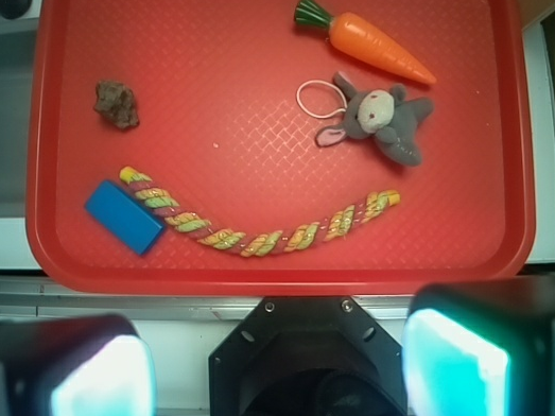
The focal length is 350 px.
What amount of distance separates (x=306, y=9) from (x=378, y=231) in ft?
0.607

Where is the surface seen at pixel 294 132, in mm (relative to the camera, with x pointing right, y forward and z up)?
(14, 283, 61)

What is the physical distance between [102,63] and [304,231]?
0.218m

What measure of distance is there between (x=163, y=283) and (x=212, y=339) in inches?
2.33

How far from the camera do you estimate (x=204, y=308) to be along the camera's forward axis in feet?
0.913

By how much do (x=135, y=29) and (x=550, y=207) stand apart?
38.5 cm

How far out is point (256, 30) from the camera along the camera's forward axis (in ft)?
0.946

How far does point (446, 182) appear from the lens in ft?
0.924

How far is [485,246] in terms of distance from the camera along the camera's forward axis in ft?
0.915

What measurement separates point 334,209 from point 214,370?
15.7 centimetres

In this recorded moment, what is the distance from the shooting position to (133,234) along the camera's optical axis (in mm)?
266

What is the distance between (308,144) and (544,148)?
0.207m

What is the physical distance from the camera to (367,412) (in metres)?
0.190

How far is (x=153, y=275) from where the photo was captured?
10.74 inches

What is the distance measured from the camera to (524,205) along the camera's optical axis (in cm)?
27.1

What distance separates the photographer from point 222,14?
0.289m

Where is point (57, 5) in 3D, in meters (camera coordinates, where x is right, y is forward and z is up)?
(-0.187, 0.281, 0.172)

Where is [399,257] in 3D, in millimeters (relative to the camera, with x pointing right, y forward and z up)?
(98, 278, -40)
